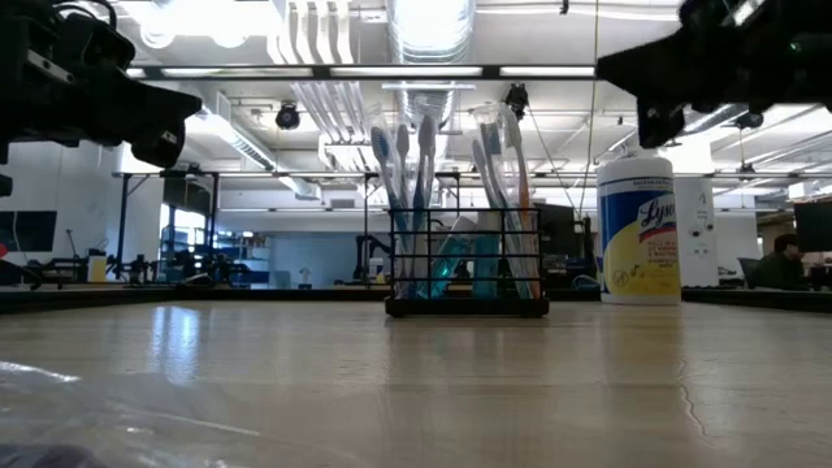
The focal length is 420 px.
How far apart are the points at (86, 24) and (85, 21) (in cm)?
0.4
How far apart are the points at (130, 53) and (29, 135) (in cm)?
12.0
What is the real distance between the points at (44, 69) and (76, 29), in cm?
8.5
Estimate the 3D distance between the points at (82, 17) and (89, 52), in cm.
3.3
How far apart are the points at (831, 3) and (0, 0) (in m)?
0.710
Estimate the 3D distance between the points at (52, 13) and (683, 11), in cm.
59.8
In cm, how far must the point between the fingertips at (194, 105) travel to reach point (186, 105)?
0.7
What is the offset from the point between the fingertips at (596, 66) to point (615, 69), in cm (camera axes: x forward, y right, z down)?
-1.1, 1.1, 0.6
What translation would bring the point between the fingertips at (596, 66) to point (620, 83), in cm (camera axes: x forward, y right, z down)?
-0.1, 2.0, 1.5
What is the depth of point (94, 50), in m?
0.390
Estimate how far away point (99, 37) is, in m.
0.390
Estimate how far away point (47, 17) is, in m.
0.410
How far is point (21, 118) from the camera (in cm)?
37.5
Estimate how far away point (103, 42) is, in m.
0.396
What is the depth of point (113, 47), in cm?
40.7
